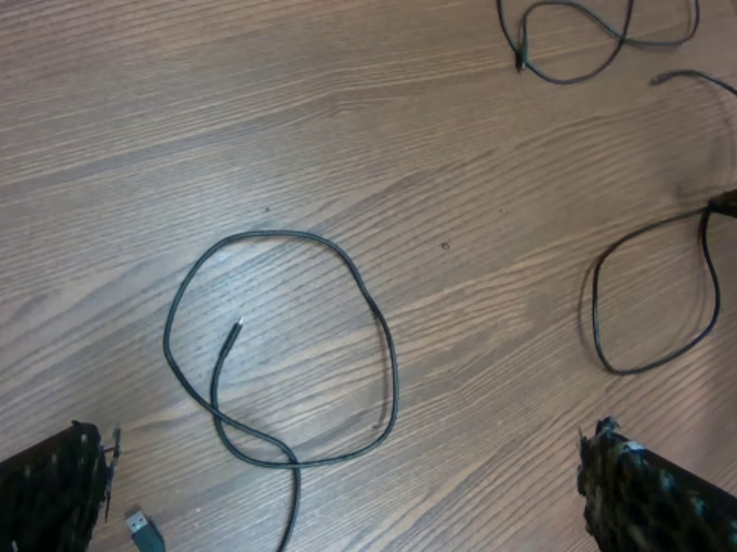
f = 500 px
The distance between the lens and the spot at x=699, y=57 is 27.2 inches.
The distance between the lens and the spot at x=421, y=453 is 18.2 inches.
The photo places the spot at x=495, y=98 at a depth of 21.9 inches.
